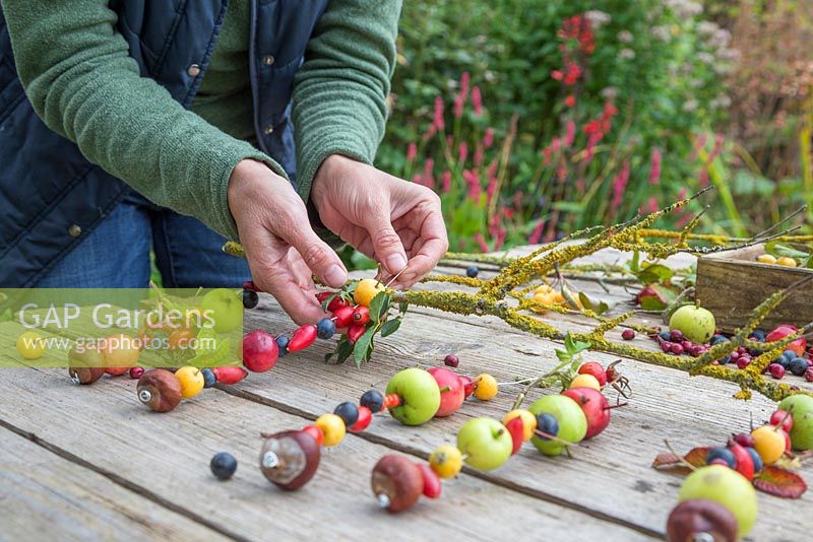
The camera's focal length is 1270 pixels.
How distant is the spot at pixel [65, 16] from the green crab apple at [564, 419]?
Options: 644 mm | 3072 mm | 6706 mm | 1407 mm
644 mm
How distant is the spot at pixel [618, 465] from the spot at pixel [193, 430]?
Options: 68 mm | 140 mm | 289 mm
289 mm
Estimate the camera's range to the green crab apple at [564, 419].
Options: 216 mm | 840 mm | 109 mm | 426 mm
840 mm
Between the spot at pixel [193, 430] and the spot at pixel [215, 315], which is further from where the shot was taken?
Options: the spot at pixel [215, 315] | the spot at pixel [193, 430]
the spot at pixel [215, 315]
Check whether the distance from the camera to the spot at pixel [618, 465] exceeds 1700 mm.
Options: Yes | No
No
